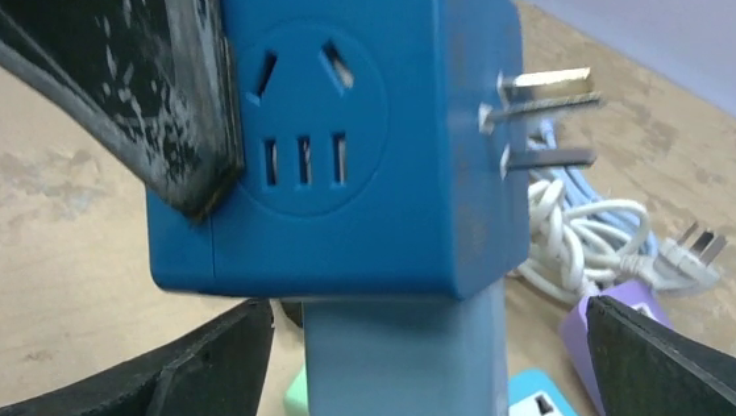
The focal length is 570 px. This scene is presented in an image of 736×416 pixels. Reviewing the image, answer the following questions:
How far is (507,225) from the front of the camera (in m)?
0.109

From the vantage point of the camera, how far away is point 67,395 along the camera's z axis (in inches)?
3.52

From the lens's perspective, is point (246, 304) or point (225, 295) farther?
point (246, 304)

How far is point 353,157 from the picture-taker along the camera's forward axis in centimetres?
8.9

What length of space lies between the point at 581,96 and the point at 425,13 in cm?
4.3

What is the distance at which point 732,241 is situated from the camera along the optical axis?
0.416 meters

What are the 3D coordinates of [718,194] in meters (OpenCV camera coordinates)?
(0.300, -0.012, 0.456)

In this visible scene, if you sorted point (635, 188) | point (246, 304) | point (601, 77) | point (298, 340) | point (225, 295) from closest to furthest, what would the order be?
point (225, 295) → point (246, 304) → point (298, 340) → point (635, 188) → point (601, 77)

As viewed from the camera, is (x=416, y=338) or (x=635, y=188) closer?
(x=416, y=338)

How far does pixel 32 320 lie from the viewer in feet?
1.185

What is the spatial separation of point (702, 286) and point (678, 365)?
0.762 feet

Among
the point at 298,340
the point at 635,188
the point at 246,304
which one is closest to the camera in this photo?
the point at 246,304

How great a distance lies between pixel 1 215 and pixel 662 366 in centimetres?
44.6

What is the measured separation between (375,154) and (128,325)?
317 millimetres

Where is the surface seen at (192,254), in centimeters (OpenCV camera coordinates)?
(-3.0, 0.8, 10.4)

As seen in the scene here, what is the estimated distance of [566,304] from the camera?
370 mm

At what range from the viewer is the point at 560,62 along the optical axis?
604 mm

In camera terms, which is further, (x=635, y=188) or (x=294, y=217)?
(x=635, y=188)

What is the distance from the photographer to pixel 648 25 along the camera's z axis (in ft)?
2.037

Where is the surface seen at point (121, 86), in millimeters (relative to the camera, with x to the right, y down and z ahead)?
(-38, -19, 94)

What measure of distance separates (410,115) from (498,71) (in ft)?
0.097

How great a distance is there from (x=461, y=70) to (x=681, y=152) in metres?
0.495

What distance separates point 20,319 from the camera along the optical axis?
1.188 feet
